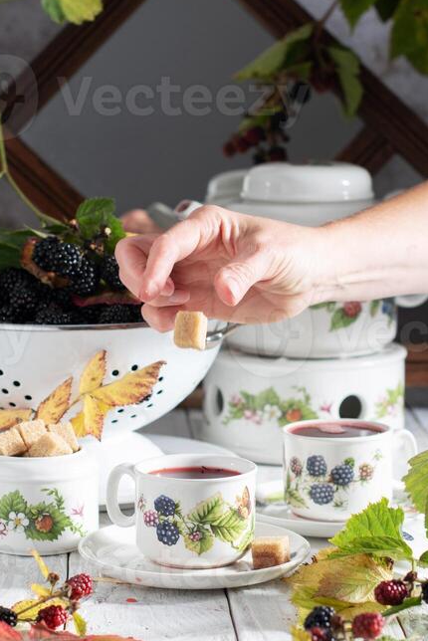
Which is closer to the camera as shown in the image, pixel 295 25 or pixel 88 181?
pixel 295 25

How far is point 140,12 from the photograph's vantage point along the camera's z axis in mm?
2168

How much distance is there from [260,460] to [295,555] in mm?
398

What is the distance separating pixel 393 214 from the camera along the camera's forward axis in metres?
1.07

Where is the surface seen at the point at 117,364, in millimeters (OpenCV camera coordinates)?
(-87, 40, 1127)

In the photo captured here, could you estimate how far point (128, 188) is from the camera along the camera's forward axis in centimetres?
223

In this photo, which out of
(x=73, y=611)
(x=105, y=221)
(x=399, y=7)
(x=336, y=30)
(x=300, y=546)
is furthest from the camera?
(x=336, y=30)

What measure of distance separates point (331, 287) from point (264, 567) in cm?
30

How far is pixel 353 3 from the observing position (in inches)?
62.4

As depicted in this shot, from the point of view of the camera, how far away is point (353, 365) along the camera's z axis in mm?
1331

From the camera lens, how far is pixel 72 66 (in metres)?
1.68

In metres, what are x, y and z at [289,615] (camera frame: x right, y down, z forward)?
(0.05, 0.20, 0.86)

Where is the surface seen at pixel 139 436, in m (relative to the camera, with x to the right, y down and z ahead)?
(-0.07, 0.12, 1.24)

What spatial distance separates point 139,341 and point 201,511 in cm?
27

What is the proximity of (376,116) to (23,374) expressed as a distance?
752 mm

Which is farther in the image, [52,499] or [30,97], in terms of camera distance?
[30,97]

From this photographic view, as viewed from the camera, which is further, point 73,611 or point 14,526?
point 14,526

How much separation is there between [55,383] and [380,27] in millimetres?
1202

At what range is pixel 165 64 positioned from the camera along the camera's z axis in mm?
2175

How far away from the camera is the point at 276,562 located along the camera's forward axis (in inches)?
35.9

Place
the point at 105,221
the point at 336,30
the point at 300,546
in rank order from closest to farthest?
the point at 300,546
the point at 105,221
the point at 336,30

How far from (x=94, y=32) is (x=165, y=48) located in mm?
516

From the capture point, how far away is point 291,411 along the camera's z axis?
1320 mm
